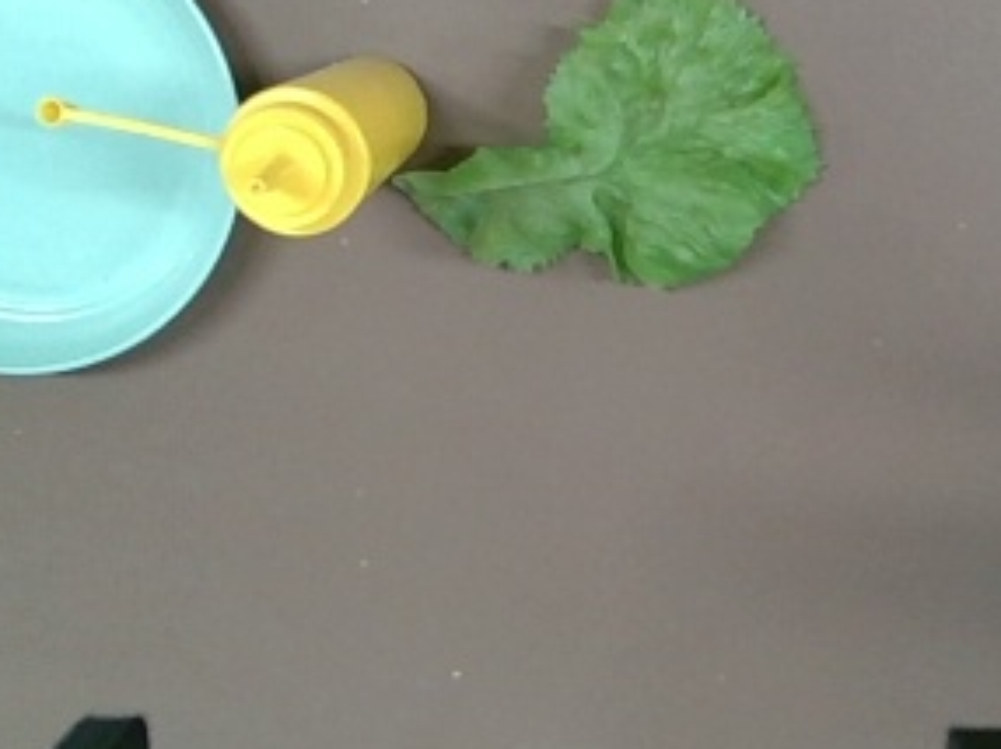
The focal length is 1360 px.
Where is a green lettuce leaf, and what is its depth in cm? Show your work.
Pixel: (684, 138)
Edges: (508, 268), (775, 47)
Size in the image = √((775 - 508)² + (268 - 47)²) = 347 px
True size ≈ 14.2 cm
Distance = focal length × true size / size in the image = 1360 × 14.2 / 347 = 55.7 cm
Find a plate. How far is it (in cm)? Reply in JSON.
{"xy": [5, 243], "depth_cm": 57.0}
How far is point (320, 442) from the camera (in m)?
0.594
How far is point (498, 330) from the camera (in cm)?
58.2
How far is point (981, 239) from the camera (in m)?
0.571
